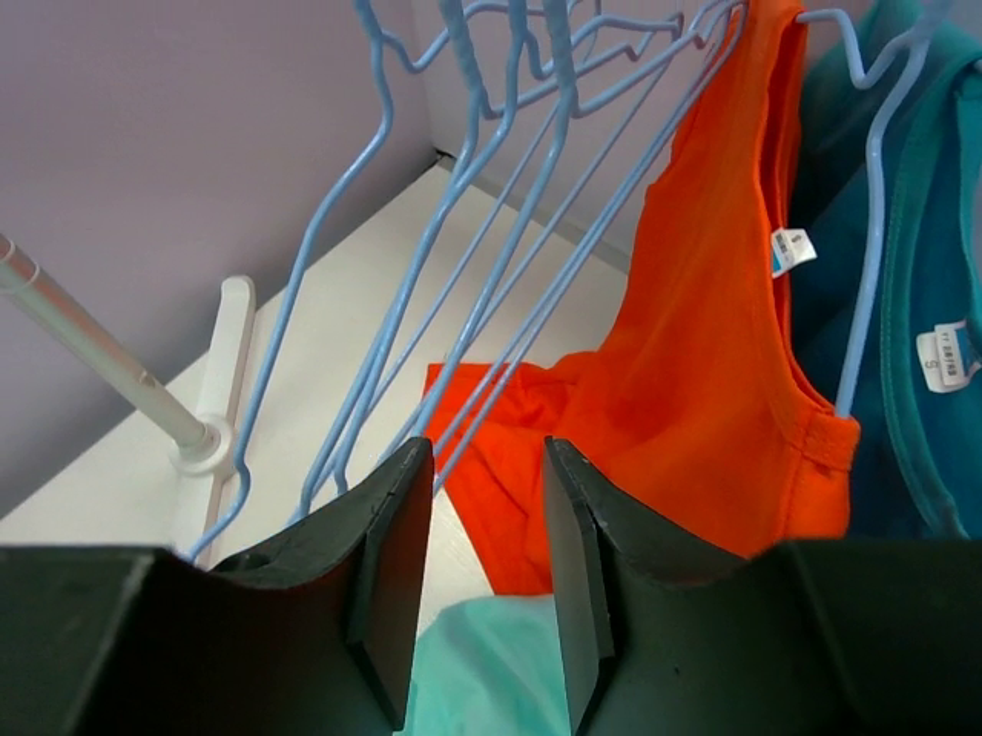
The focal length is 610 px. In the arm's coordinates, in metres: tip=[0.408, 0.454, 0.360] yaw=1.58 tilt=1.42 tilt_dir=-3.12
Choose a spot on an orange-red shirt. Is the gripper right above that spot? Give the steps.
Orange-red shirt: pixel (691, 353)
Spot straight below the gripper: (518, 643)
Offset right in the image ≈ 0.098 m
Offset up in the image ≈ 0.112 m
Image right, in the arm's axes = (cos(yaw), sin(yaw)) = (cos(1.58), sin(1.58)) = (-0.009, 1.000)
Image up, in the arm's axes = (-sin(yaw), cos(yaw)) = (-1.000, -0.009)
Move = offset right * image right + offset up * image up = 0.098 * (-0.009, 1.000) + 0.112 * (-1.000, -0.009) = (-0.113, 0.097) m
Target = tip + move = (0.408, 0.454) + (-0.113, 0.097) = (0.295, 0.551) m
Length of the move = sqrt((-0.113)^2 + 0.097^2) = 0.149 m
Lined up (within 0.02 m)? 0.149 >= 0.02, so no
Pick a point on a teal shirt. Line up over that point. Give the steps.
Teal shirt: pixel (906, 307)
Spot straight below the gripper: (518, 643)
Offset right in the image ≈ 0.178 m
Offset up in the image ≈ 0.099 m
Image right, in the arm's axes = (cos(yaw), sin(yaw)) = (cos(1.58), sin(1.58)) = (-0.009, 1.000)
Image up, in the arm's axes = (-sin(yaw), cos(yaw)) = (-1.000, -0.009)
Move = offset right * image right + offset up * image up = 0.178 * (-0.009, 1.000) + 0.099 * (-1.000, -0.009) = (-0.101, 0.177) m
Target = tip + move = (0.408, 0.454) + (-0.101, 0.177) = (0.307, 0.631) m
Length of the move = sqrt((-0.101)^2 + 0.177^2) = 0.204 m
Already lined up (within 0.02 m)? 0.204 >= 0.02, so no
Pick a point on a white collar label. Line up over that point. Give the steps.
White collar label: pixel (794, 250)
Spot straight below the gripper: (518, 643)
Offset right in the image ≈ 0.119 m
Offset up in the image ≈ 0.105 m
Image right, in the arm's axes = (cos(yaw), sin(yaw)) = (cos(1.58), sin(1.58)) = (-0.009, 1.000)
Image up, in the arm's axes = (-sin(yaw), cos(yaw)) = (-1.000, -0.009)
Move = offset right * image right + offset up * image up = 0.119 * (-0.009, 1.000) + 0.105 * (-1.000, -0.009) = (-0.106, 0.118) m
Target = tip + move = (0.408, 0.454) + (-0.106, 0.118) = (0.302, 0.572) m
Length of the move = sqrt((-0.106)^2 + 0.118^2) = 0.159 m
Already lined up (within 0.02 m)? 0.159 >= 0.02, so no
